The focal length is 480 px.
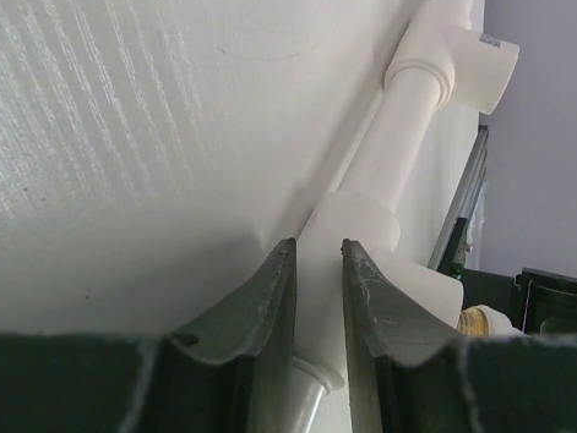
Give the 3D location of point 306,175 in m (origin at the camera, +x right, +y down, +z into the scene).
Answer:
(0.007, -0.015, 0.172)

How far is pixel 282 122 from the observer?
0.151m

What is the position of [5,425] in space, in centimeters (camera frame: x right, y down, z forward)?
(-1.8, 1.3, 3.3)

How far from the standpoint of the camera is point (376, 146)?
0.617ft

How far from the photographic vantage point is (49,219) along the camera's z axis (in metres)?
0.086

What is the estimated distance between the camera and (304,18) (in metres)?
0.153

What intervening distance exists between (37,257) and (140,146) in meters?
0.030

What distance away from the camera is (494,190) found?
28.33 inches

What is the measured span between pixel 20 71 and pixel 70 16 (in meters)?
0.013

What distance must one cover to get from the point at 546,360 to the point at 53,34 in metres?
0.084

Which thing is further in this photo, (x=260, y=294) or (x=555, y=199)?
(x=555, y=199)

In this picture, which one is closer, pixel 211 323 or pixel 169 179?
pixel 211 323

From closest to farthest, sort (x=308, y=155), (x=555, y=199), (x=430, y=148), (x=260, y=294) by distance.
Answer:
(x=260, y=294) → (x=308, y=155) → (x=430, y=148) → (x=555, y=199)

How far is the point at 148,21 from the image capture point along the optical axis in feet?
0.319

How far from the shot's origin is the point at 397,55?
0.730ft

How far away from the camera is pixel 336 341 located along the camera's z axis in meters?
0.149

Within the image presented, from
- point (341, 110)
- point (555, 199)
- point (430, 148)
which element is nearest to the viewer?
point (341, 110)

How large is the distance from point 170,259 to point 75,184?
0.032 meters

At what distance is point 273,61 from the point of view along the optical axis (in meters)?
0.141

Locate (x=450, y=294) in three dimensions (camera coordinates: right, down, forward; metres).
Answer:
(0.055, 0.026, 0.159)

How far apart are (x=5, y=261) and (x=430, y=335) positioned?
0.069 metres

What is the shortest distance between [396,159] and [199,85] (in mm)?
97
